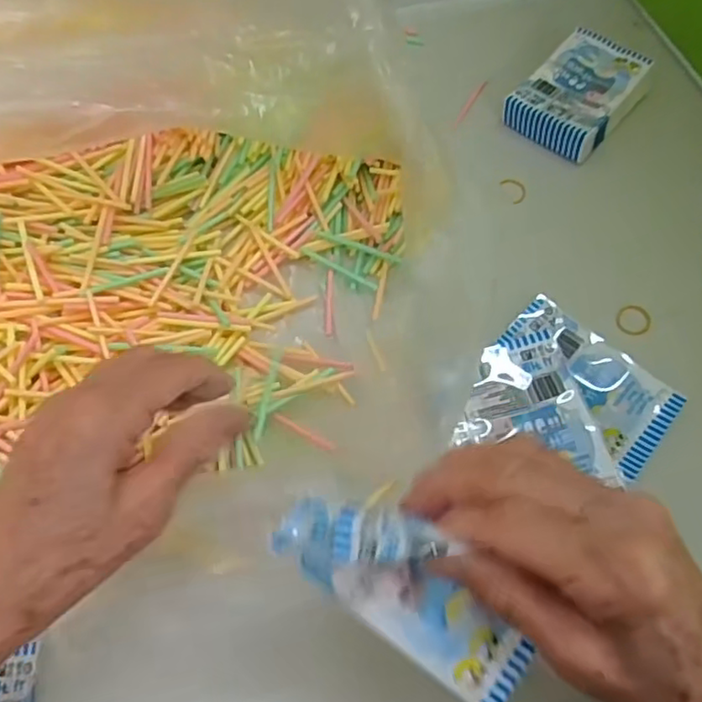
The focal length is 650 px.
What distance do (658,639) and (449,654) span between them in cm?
7.5

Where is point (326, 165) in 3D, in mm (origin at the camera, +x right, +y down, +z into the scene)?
(-17, -127, 448)

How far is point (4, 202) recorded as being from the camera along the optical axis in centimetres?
40.2

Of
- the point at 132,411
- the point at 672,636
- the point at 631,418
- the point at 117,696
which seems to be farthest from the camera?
the point at 631,418

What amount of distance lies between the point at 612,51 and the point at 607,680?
456mm

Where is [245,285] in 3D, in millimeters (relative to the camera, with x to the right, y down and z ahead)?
(-68, -42, 423)

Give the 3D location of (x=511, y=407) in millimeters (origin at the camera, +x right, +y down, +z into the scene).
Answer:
(91, 32, 368)

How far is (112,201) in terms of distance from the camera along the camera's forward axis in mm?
419

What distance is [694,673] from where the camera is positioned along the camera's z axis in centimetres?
20.1

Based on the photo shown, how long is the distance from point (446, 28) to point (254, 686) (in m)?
0.512

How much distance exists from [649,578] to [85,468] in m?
0.189

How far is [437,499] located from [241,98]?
242mm

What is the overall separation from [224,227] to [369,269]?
103 mm

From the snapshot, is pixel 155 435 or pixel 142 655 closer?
pixel 155 435

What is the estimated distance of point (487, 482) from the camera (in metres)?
0.235

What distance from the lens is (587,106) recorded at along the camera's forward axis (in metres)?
0.472

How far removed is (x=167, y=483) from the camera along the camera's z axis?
0.250m

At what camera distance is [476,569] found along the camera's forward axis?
0.741 ft

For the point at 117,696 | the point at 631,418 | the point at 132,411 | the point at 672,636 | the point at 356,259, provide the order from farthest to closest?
1. the point at 356,259
2. the point at 631,418
3. the point at 117,696
4. the point at 132,411
5. the point at 672,636

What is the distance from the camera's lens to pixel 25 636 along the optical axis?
0.215 metres

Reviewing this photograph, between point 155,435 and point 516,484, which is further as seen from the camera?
point 155,435

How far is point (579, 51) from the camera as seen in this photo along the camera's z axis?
0.499 meters

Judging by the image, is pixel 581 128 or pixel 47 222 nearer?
pixel 47 222
